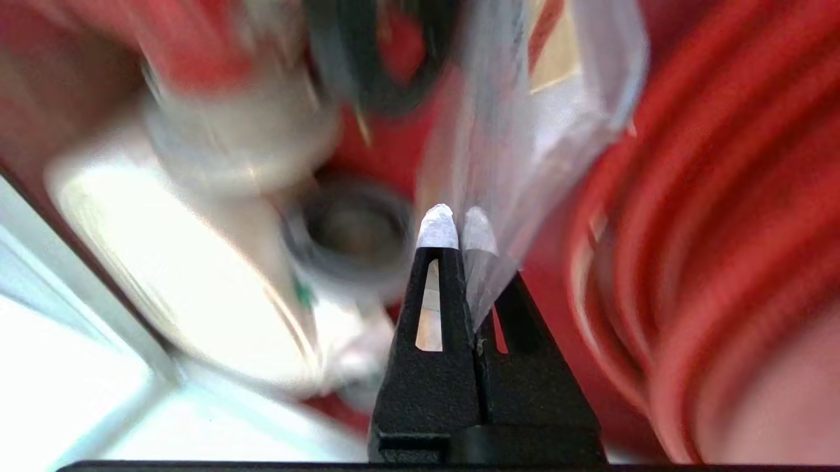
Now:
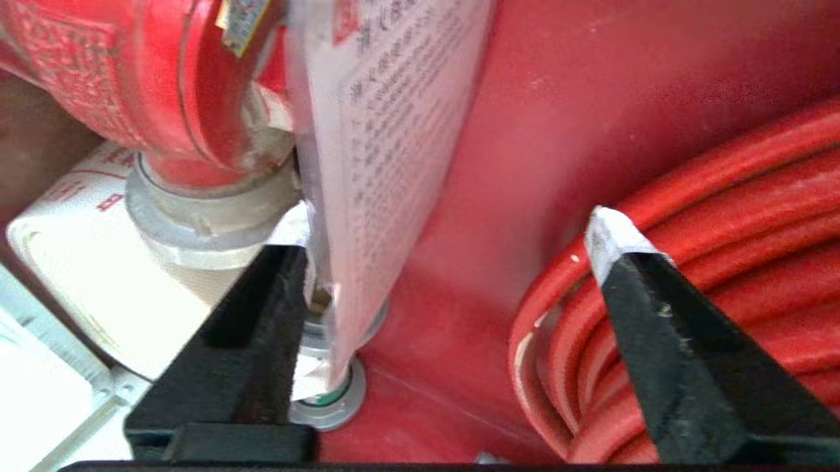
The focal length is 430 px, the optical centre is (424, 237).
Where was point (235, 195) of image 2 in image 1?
[243, 95]
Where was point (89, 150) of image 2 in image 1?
[124, 113]
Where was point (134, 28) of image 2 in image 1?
out of view
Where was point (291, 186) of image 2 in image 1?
[303, 88]
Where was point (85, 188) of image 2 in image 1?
[117, 137]
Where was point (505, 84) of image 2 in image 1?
out of view
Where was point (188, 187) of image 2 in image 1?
[195, 90]
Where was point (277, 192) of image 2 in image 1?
[288, 94]
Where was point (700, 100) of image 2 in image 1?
out of view
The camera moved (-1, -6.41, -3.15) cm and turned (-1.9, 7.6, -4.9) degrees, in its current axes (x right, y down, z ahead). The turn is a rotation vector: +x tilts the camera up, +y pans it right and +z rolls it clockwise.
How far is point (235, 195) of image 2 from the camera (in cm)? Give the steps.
Same point in image 1: (243, 95)
Lens distortion: small
Without the rotation = (243, 95) rotated by (1.9, -7.6, 4.9) degrees = (184, 50)
Disparity in y = 50 − 195 = -145 px
Pixels from centre = 50 − 237 = -187 px
Depth = (focal length × move down − pixels from centre × move ahead) / disparity = (430 × (-6.41) − (-187) × (-3.15)) / (-145) = (-2756.3 − 589.05) / (-145) = -3345.35 / (-145) = 23.1 cm
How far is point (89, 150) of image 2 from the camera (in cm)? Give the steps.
Same point in image 1: (124, 113)
Lens distortion: small
Without the rotation = (124, 113) rotated by (1.9, -7.6, 4.9) degrees = (40, 52)
Disparity in y = 52 − 150 = -98 px
Pixels from centre = 52 − 237 = -185 px
Depth = (focal length × move down − pixels from centre × move ahead) / disparity = (430 × (-6.41) − (-185) × (-3.15)) / (-98) = (-2756.3 − 582.75) / (-98) = -3339.05 / (-98) = 34.1 cm
